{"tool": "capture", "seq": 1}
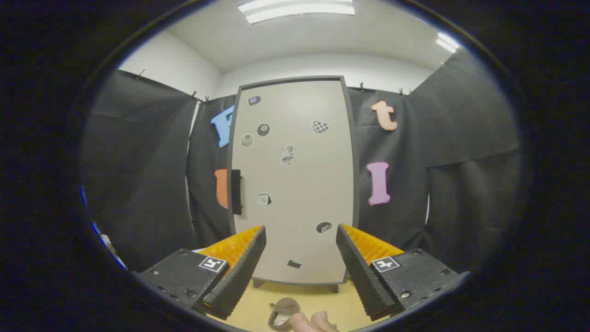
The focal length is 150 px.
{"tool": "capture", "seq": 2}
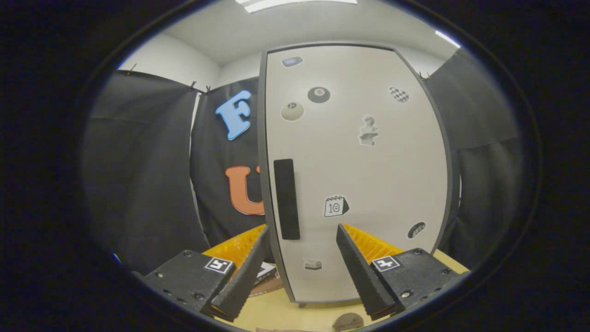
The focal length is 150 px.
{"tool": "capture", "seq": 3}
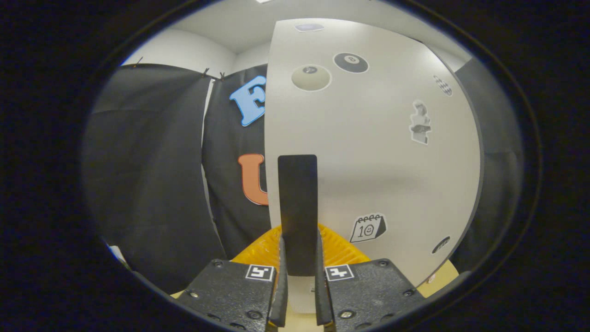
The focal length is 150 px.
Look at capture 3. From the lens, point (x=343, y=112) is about 0.150 m away.
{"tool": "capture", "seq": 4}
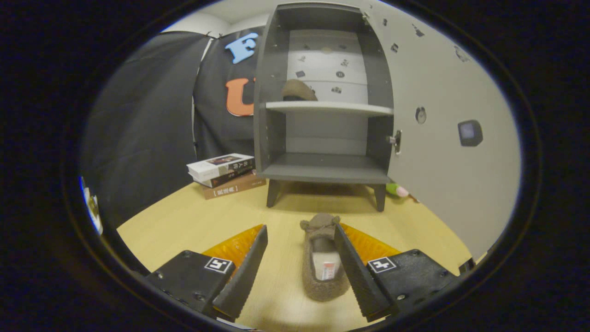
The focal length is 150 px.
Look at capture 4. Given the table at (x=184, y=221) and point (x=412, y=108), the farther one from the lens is the table at (x=184, y=221).
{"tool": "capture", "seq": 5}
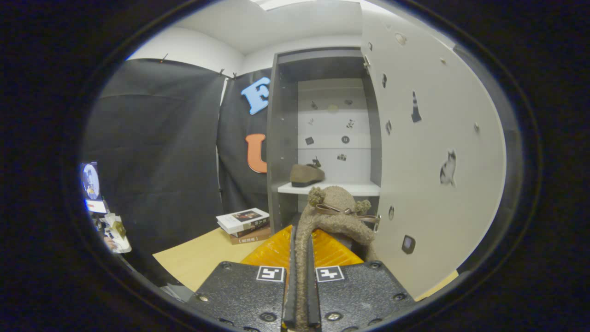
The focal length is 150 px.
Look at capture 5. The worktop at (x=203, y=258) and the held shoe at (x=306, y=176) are 0.573 m apart.
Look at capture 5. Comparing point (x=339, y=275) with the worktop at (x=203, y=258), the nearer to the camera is point (x=339, y=275).
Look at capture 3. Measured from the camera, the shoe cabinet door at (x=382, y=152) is 0.149 m away.
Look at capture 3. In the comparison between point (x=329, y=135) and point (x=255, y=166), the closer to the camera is point (x=329, y=135).
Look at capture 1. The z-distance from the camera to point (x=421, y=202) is 0.758 m.
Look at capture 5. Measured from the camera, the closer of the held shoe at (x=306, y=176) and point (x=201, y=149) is the held shoe at (x=306, y=176).
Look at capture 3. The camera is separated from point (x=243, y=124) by 0.807 m.
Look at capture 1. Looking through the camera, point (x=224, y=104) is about 1.047 m away.
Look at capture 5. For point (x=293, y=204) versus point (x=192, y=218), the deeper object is point (x=192, y=218).
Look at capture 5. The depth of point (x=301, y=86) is 0.718 m.
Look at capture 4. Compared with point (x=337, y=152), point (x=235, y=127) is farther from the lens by 0.222 m.
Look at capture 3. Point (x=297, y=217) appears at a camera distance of 0.122 m.
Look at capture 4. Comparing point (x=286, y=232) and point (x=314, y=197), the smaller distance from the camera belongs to point (x=286, y=232).
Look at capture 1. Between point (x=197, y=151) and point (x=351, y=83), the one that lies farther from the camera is point (x=351, y=83).
